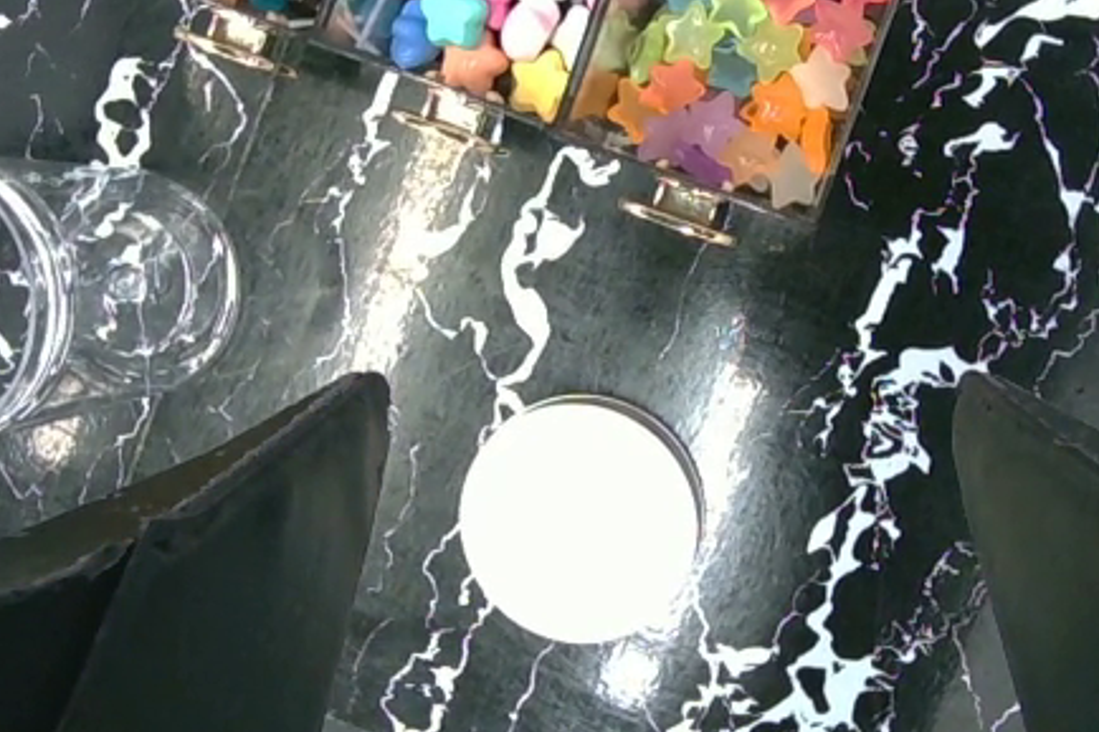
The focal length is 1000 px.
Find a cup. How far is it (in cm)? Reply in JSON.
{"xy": [6, 317], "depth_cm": 37.3}
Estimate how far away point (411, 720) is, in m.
0.37
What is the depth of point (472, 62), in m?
0.34
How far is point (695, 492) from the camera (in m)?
0.34
